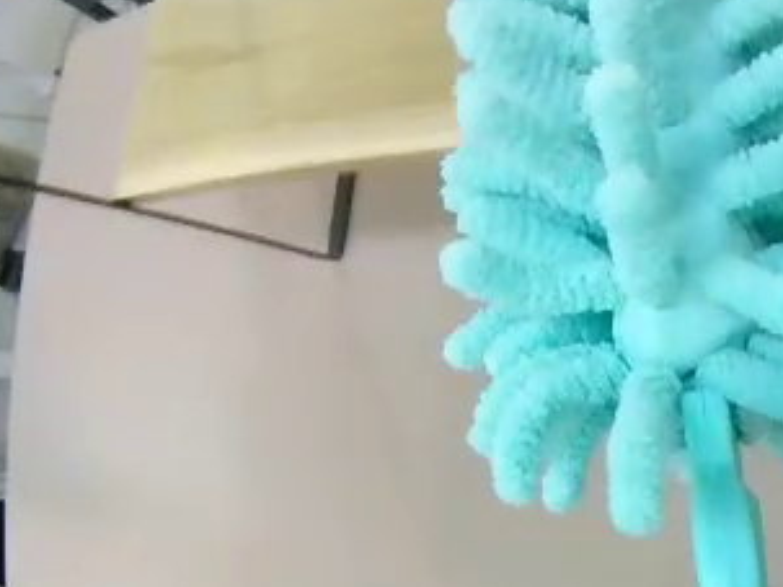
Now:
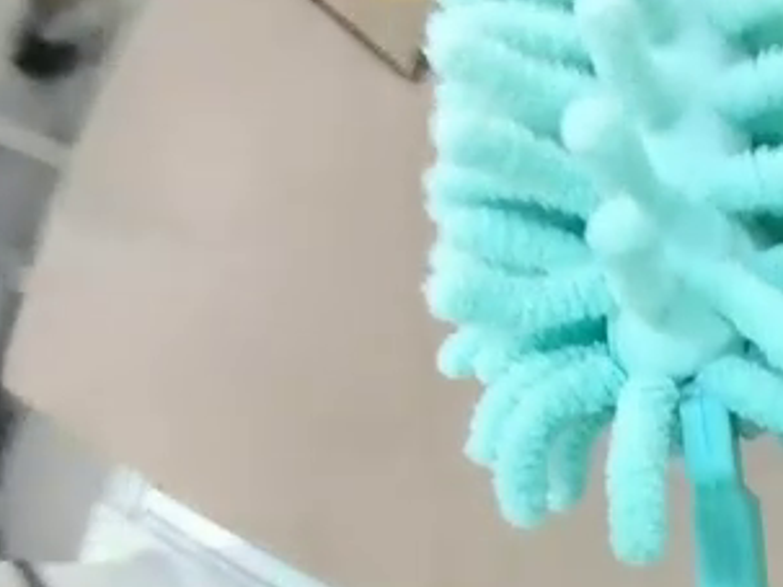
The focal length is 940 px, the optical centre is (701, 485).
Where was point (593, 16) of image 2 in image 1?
moved
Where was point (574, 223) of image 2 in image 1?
moved
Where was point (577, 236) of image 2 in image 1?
moved
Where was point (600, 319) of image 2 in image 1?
moved
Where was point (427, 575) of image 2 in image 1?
out of view
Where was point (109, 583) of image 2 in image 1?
out of view
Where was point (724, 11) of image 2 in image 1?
moved
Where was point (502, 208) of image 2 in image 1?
moved
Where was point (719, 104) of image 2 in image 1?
moved
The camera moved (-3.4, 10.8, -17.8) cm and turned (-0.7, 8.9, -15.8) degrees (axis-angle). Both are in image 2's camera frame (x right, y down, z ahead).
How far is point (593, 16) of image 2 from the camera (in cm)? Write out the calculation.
Same point in image 1: it moved, so can't triangulate
Depth ≈ 9.9 cm
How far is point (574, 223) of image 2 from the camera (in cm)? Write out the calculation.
Same point in image 1: it moved, so can't triangulate
Depth ≈ 11.8 cm
